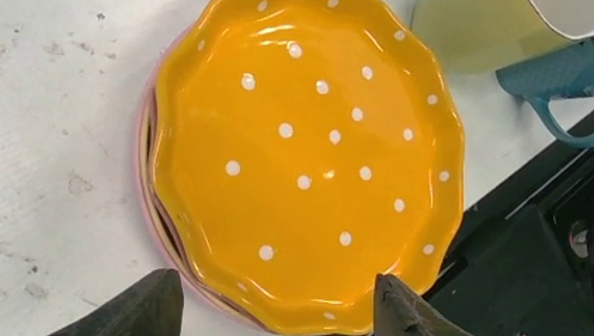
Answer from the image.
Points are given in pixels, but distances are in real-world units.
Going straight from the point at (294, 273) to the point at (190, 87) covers 111 millimetres.
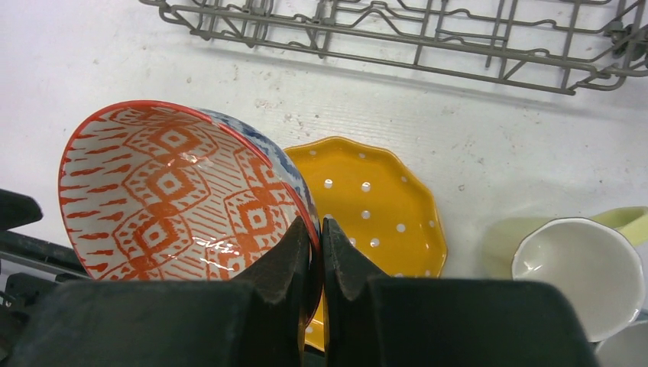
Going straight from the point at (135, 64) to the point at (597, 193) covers 539 millimetres.
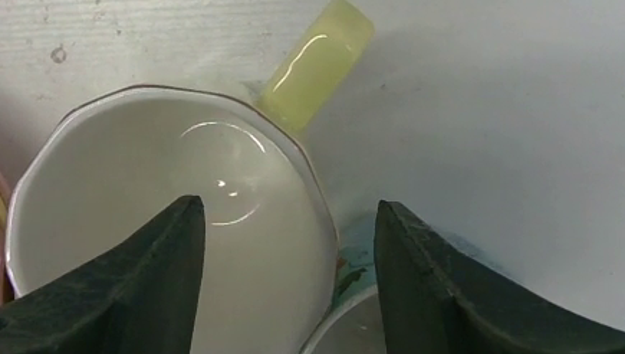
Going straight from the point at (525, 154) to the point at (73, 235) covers 190 millimetres.
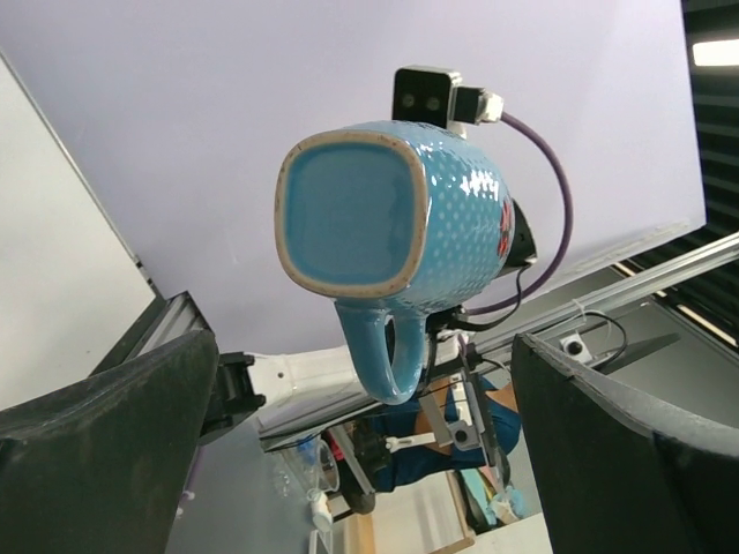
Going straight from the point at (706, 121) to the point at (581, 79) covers 2330 millimetres.
